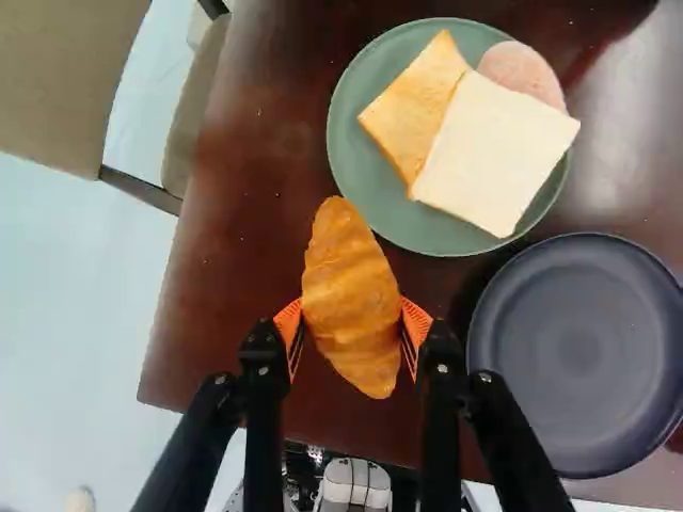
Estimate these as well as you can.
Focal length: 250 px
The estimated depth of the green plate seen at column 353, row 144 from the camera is 276 mm.
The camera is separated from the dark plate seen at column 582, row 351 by 272 mm.
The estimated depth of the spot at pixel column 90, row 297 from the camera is 1057 mm.
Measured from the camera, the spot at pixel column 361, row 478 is 592 mm away.
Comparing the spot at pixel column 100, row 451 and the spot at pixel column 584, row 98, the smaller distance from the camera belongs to the spot at pixel column 584, row 98.
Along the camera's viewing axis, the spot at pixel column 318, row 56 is 287 mm out.
